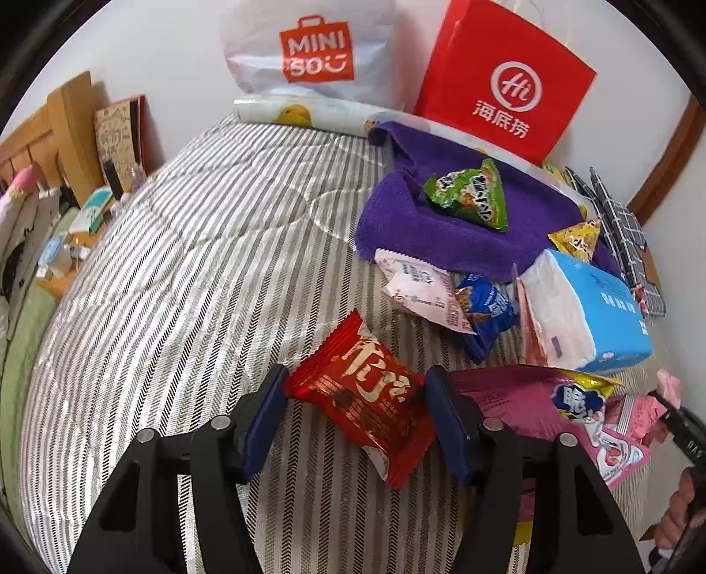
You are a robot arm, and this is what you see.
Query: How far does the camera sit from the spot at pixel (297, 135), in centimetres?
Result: 28.3 cm.
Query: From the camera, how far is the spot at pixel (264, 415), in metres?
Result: 0.081 m.
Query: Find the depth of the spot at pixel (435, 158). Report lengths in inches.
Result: 11.8 in.
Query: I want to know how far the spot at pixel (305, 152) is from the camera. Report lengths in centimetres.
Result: 25.8 cm.
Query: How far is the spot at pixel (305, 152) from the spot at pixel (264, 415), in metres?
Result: 0.267 m.
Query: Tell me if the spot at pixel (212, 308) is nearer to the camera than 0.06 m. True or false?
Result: False.
